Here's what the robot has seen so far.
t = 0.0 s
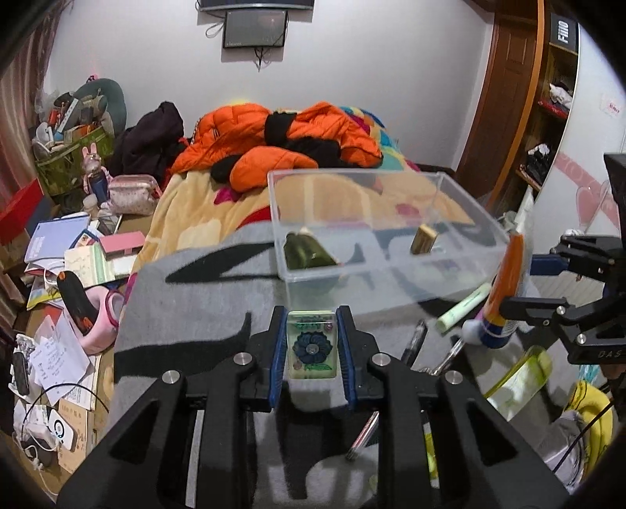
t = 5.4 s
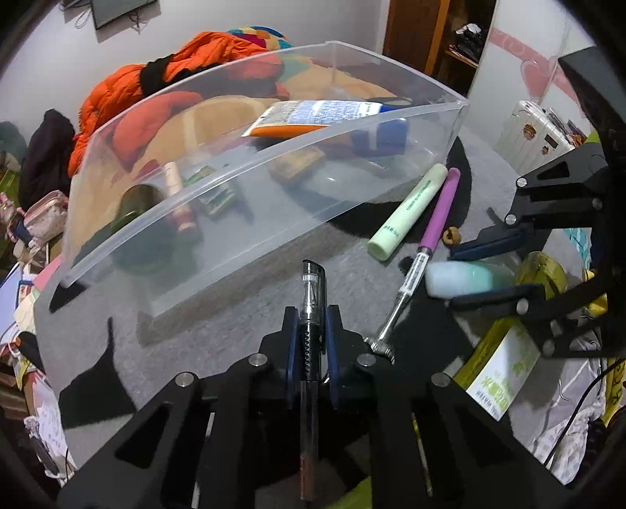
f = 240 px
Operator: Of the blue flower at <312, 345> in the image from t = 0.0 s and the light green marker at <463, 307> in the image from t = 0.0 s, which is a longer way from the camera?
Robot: The light green marker.
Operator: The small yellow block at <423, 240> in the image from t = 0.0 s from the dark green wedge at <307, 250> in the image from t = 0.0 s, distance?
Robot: 14.6 centimetres.
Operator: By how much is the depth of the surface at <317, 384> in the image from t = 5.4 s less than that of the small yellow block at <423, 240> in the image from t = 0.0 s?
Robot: 16.8 centimetres.
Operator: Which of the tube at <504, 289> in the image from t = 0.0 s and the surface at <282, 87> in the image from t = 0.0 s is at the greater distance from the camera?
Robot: The surface at <282, 87> in the image from t = 0.0 s.
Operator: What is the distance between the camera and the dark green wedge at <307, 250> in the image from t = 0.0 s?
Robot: 21.3 centimetres.
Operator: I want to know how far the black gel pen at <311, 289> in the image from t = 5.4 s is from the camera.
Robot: 12.6 centimetres.
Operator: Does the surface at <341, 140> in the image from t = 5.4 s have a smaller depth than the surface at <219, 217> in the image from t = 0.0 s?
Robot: Yes.
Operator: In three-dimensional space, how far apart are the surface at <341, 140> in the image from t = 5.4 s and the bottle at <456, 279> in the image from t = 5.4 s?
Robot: 10.3 centimetres.
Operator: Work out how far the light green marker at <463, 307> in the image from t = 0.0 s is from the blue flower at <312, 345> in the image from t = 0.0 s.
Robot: 19.0 centimetres.
